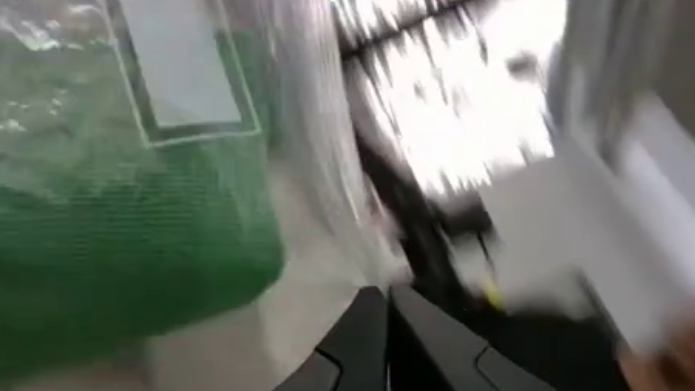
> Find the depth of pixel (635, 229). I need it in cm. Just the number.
319
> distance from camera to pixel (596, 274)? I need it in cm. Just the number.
310
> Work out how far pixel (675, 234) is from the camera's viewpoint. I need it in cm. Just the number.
310
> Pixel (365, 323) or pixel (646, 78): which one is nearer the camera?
pixel (365, 323)
